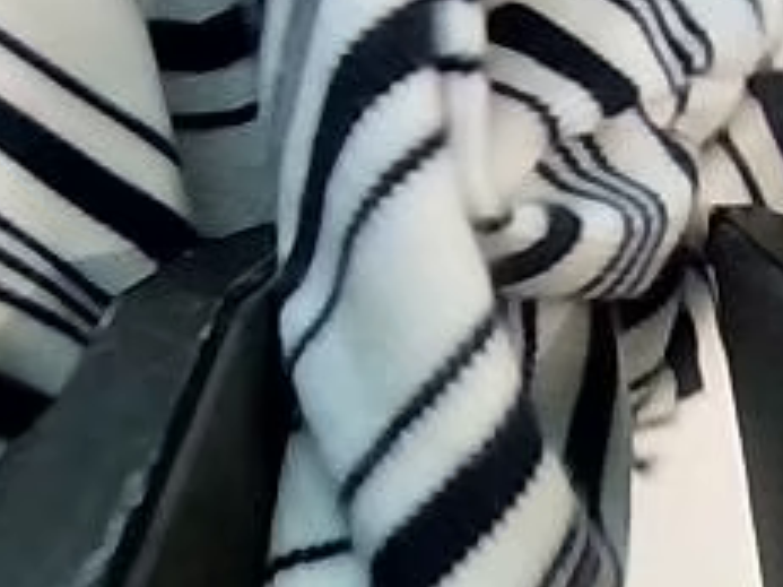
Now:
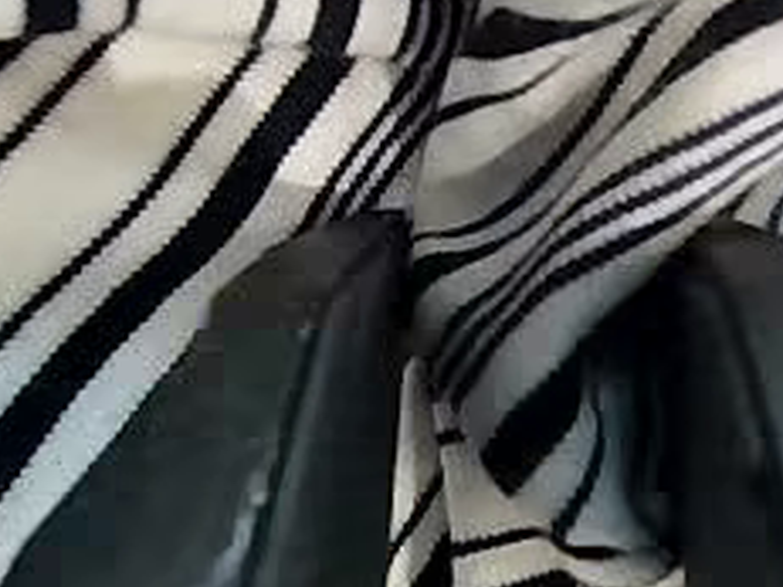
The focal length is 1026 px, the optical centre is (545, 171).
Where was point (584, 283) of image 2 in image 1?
moved
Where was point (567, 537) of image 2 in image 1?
moved
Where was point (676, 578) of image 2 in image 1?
moved
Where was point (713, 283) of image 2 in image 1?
on the gripper
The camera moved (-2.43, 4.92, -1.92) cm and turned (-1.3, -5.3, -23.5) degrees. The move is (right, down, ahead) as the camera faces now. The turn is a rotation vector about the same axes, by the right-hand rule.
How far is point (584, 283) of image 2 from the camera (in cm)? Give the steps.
In image 1: it moved, so can't triangulate
Estimated depth ≈ 8.3 cm
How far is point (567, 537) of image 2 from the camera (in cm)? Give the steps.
In image 1: it moved, so can't triangulate
Estimated depth ≈ 8.5 cm
